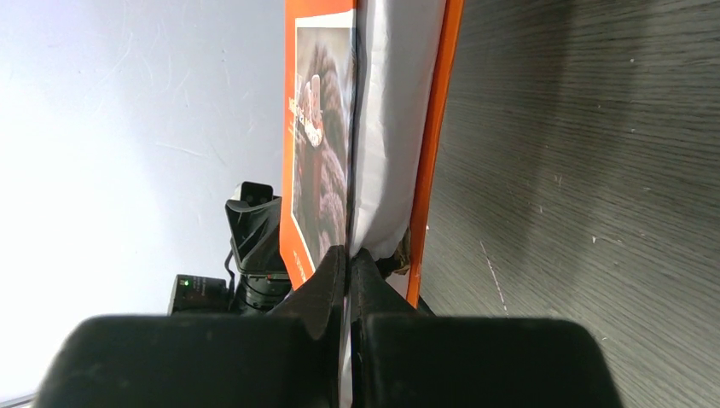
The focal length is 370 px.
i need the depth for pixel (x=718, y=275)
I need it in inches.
4.9 in

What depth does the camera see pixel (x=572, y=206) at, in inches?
7.1 in

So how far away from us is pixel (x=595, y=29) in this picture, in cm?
15.0 cm

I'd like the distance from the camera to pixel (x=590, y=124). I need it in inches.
6.3 in

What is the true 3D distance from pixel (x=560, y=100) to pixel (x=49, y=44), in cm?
67.0 cm

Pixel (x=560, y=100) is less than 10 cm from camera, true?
no

